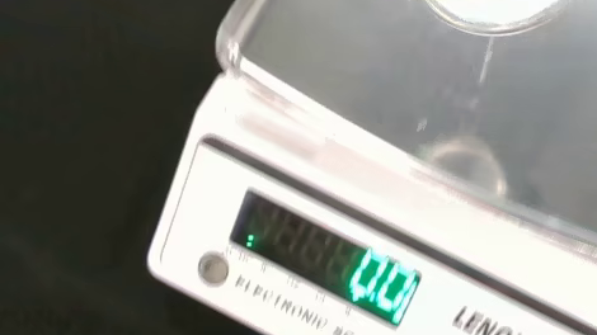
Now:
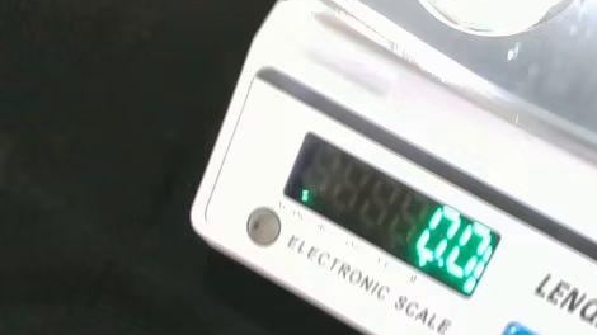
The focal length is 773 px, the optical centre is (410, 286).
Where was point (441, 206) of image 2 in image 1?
[369, 249]
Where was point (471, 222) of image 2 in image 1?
[396, 263]
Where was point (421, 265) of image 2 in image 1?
[354, 300]
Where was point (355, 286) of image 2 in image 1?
[296, 318]
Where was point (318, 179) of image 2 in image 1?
[260, 227]
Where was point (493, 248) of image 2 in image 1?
[416, 284]
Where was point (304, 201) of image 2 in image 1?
[249, 245]
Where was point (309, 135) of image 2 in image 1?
[249, 191]
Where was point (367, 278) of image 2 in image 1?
[307, 311]
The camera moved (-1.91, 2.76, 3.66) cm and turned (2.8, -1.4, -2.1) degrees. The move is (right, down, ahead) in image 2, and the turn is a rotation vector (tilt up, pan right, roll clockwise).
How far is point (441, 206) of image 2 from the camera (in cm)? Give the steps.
Same point in image 1: (369, 249)
Lens distortion: small
Corrected for the turn = (369, 249) rotated by (-2.8, 1.4, 2.1) degrees = (389, 286)
Shift in y = 286 - 206 = 80 px
Pixels from centre = 286 - 286 = 0 px
Depth = (focal length * move down - pixels from centre * move ahead) / shift = (773 * 2.76 - 0 * 3.66) / 80 = (2133.48 - 0) / 80 = 2133.48 / 80 = 26.7 cm
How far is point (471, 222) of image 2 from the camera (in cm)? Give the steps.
Same point in image 1: (396, 263)
Lens distortion: small
Corrected for the turn = (396, 263) rotated by (-2.8, 1.4, 2.1) degrees = (415, 301)
Shift in y = 301 - 222 = 79 px
Pixels from centre = 301 - 286 = 15 px
Depth = (focal length * move down - pixels from centre * move ahead) / shift = (773 * 2.76 - 15 * 3.66) / 79 = (2133.48 - 54.9) / 79 = 2078.58 / 79 = 26.3 cm
